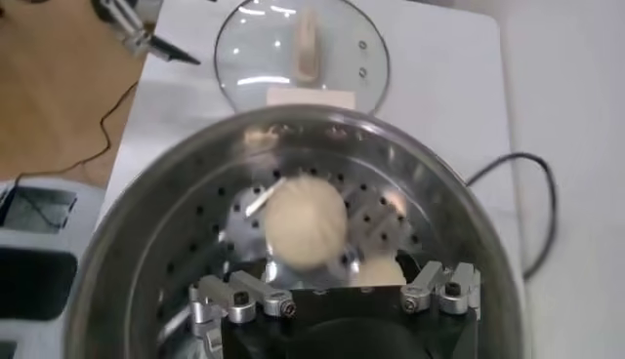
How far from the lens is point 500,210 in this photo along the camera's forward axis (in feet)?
1.589

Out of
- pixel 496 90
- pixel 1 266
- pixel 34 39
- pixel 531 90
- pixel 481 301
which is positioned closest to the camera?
pixel 481 301

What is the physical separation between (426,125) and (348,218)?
28.1 centimetres

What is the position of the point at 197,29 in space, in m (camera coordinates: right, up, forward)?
(-0.189, 0.251, 0.515)

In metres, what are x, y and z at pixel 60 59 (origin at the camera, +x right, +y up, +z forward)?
(-1.011, 0.502, 1.261)

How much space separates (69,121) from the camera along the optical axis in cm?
119.4

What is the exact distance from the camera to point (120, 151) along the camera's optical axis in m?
0.448

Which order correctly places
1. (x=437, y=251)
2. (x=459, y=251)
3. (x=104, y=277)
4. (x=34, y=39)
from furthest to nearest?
(x=34, y=39), (x=437, y=251), (x=459, y=251), (x=104, y=277)

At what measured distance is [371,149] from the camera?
28.8cm

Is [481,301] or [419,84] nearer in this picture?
[481,301]

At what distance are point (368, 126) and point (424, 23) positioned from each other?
0.407 metres

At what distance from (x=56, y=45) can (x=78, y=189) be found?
761 mm

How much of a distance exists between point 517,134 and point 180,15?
0.574 meters

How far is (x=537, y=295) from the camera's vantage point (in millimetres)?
427

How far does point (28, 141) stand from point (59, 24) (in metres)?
0.526

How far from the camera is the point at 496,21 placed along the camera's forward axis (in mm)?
591

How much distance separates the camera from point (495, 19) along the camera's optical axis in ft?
1.953

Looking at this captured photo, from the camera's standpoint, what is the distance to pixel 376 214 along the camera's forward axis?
0.307 meters

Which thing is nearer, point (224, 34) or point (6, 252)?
point (224, 34)

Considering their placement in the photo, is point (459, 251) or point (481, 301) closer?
point (481, 301)

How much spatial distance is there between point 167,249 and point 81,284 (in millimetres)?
76

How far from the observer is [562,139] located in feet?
1.377

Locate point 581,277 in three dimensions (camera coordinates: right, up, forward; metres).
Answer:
(0.308, -0.106, 0.368)
